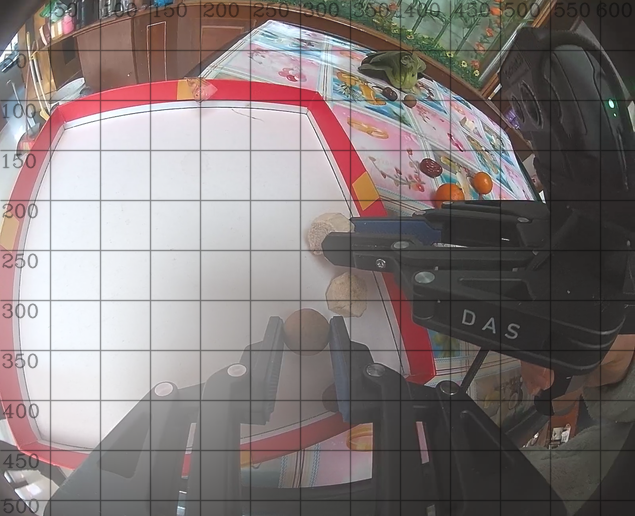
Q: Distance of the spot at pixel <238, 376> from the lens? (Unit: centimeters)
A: 7.2
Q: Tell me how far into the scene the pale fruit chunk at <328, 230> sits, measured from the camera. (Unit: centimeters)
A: 13.7
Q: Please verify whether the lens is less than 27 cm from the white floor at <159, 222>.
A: yes
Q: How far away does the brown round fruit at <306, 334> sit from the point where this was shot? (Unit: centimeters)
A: 10.7
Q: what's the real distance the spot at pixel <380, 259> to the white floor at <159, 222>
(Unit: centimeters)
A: 12.4
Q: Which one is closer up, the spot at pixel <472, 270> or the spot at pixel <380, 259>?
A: spot at pixel <472, 270>
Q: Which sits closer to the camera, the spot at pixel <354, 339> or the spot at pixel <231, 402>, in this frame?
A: spot at pixel <231, 402>
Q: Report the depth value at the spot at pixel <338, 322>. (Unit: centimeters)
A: 11.1
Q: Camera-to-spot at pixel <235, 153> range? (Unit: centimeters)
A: 16.7
